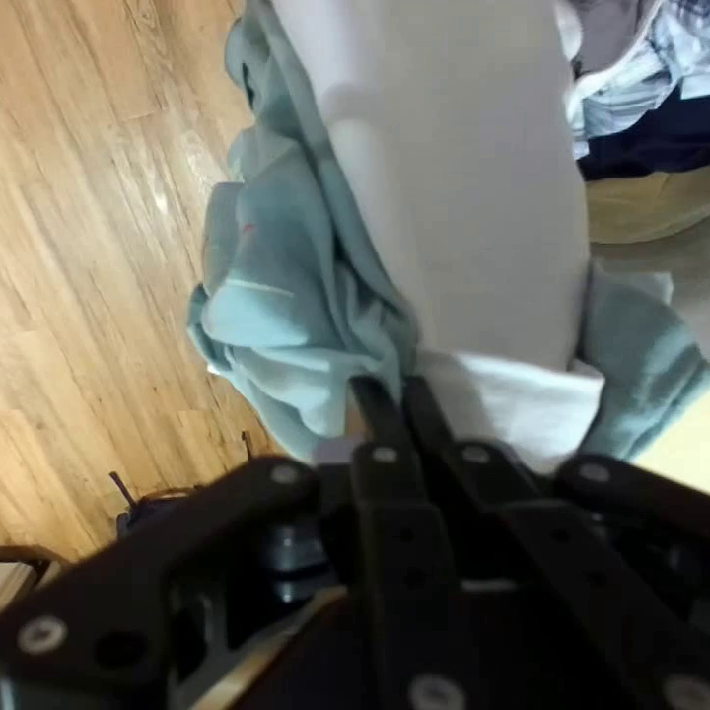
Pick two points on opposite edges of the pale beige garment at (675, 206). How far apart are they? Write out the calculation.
Real size ≈ 5.9 cm
Endpoints: (671, 173), (679, 231)
Size in the image = √((679 - 671)² + (231 - 173)²) = 59 px
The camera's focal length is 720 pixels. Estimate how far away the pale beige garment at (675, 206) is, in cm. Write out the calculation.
Depth = focal length × real size / size in the image = 720 × 5.9 / 59 = 72.0 cm
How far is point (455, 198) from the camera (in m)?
0.175
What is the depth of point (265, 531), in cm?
11.1
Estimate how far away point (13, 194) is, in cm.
164.1
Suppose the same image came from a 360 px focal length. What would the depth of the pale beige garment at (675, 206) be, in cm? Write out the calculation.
Depth = focal length × real size / size in the image = 360 × 5.9 / 59 = 36.0 cm
